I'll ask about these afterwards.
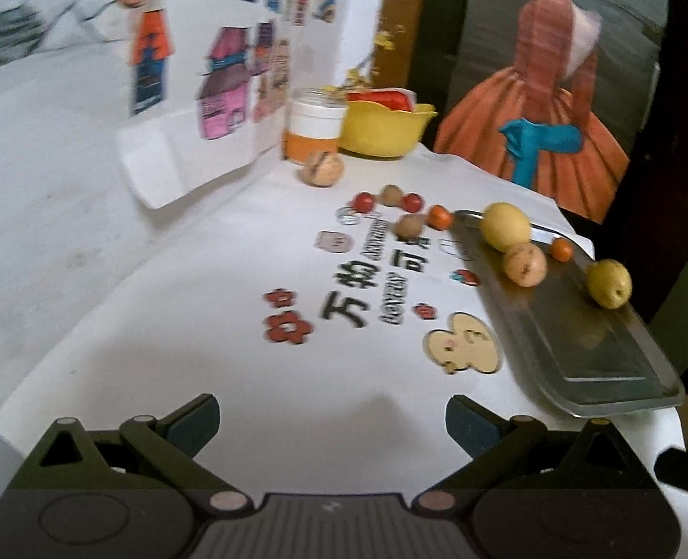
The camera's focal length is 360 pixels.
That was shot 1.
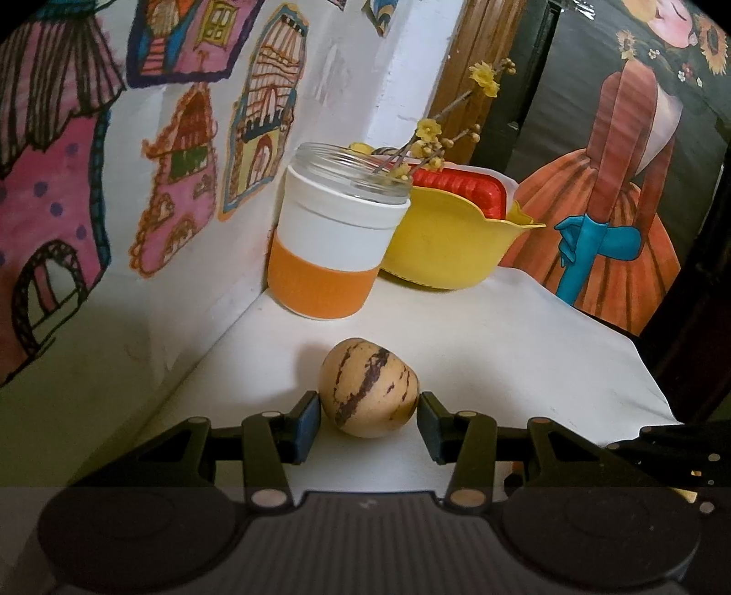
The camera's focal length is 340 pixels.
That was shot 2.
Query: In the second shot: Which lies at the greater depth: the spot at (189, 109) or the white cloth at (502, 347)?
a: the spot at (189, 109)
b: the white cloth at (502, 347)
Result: b
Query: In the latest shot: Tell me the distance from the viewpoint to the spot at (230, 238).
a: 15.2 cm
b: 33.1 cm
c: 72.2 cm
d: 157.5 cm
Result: a
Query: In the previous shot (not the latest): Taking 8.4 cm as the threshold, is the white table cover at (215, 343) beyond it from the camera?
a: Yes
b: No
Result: a
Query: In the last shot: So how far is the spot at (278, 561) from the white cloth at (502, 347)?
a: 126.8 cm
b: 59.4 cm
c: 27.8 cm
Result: c
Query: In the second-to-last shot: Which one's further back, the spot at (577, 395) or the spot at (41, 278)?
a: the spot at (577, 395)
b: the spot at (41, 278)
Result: a
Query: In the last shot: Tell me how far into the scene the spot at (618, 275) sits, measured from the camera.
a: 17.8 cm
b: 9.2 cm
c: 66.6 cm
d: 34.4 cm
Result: c
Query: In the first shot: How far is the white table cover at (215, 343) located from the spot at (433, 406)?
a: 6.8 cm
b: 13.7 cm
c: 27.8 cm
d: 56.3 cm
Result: b
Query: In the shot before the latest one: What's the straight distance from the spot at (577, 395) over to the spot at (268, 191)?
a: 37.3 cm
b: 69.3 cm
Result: a
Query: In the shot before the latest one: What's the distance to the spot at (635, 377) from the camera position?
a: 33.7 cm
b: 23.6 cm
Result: b
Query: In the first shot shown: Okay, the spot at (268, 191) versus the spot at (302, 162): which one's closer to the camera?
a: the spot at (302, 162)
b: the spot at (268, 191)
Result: b
